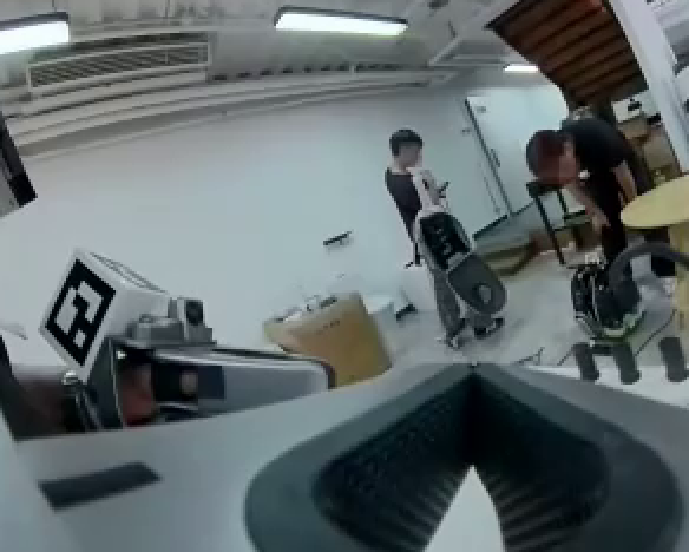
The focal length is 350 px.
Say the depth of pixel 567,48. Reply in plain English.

Relative to the camera, pixel 567,48 sits at a depth of 293.1 cm.

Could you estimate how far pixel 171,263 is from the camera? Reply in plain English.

The distance between the lens and pixel 171,263 is 285.9 cm.

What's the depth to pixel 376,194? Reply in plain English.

From the viewpoint of this photo, pixel 376,194 is 376.6 cm away.

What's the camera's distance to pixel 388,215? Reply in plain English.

Measured from the camera, pixel 388,215 is 380.3 cm away.

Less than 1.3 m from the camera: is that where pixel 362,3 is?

No

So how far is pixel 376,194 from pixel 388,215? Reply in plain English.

The vector from pixel 376,194 to pixel 388,215 has a length of 25.9 cm.

